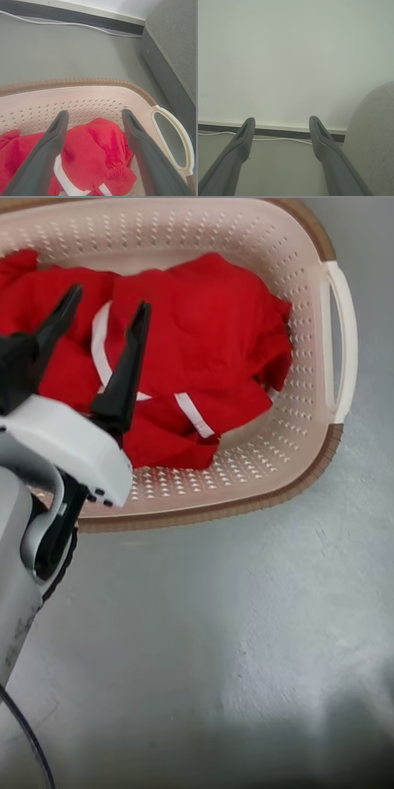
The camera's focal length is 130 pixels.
Prompt: Let me know the depth of the surface at (239, 65). Answer in cm. A rough figure will do. Tell me briefly.
Response: I'd estimate 47 centimeters.

Prompt: How far away does the surface at (393, 46) sit from the point where this was shot? Answer in cm. A rough figure will do. Tell me briefly.
Response: Depth: 40 centimeters.

Prompt: Tell me how far into the scene the surface at (360, 137) sits, measured from the camera. Answer in cm. A rough figure will do. Tell me briefly.
Response: Roughly 30 centimeters from the viewpoint.

Prompt: Not the pixel distance, the real one: how far is the surface at (298, 34) from the surface at (217, 17)? Answer in cm. A rough figure will do. Tell me briefly.
Response: About 25 centimeters.

Prompt: The surface at (393, 46) from the surface at (325, 9), distance? Answer in cm. A rough figure will do. Tell me briefly.
Response: It comes to 21 centimeters.

Prompt: Depth reading at the surface at (298, 34)? Answer in cm. A rough figure will do. Tell me briefly.
Response: That's 41 centimeters.

